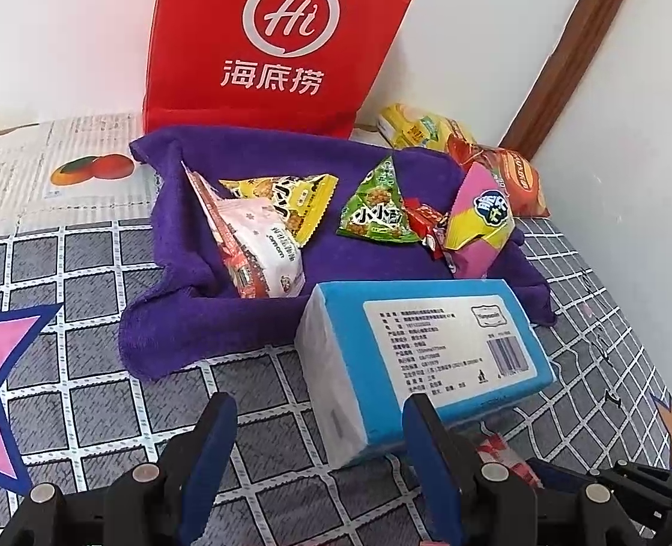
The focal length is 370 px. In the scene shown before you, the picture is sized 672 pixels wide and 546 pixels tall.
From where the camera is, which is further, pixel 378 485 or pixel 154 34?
pixel 154 34

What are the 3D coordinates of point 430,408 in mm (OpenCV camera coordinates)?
(28, 39, 101)

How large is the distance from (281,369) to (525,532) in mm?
179

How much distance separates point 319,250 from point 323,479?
17.4 centimetres

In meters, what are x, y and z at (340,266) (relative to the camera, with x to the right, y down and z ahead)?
(0.003, -0.005, 0.287)

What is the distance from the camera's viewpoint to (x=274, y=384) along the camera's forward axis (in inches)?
8.08

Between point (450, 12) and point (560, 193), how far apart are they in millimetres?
427

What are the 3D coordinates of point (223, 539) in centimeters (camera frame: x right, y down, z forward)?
(-5.4, 12.7, 13.8)

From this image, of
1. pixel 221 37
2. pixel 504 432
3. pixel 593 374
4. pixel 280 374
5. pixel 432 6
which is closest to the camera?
pixel 280 374

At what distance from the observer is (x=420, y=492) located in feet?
0.619

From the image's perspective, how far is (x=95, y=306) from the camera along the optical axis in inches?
7.66

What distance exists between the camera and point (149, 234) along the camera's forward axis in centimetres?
24.7

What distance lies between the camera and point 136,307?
16.9cm

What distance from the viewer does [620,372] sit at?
1.145 feet

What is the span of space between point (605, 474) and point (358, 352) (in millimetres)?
174

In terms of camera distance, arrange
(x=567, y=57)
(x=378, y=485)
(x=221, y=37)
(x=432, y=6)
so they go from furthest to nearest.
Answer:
(x=567, y=57), (x=432, y=6), (x=221, y=37), (x=378, y=485)

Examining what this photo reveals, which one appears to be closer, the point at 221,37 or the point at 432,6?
the point at 221,37

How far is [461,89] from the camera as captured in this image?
56.4 cm

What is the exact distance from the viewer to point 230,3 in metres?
0.232

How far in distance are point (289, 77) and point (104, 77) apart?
217 mm

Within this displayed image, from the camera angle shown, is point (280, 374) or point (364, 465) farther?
point (280, 374)

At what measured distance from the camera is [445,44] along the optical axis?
1.571 feet

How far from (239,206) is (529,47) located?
25.67 inches
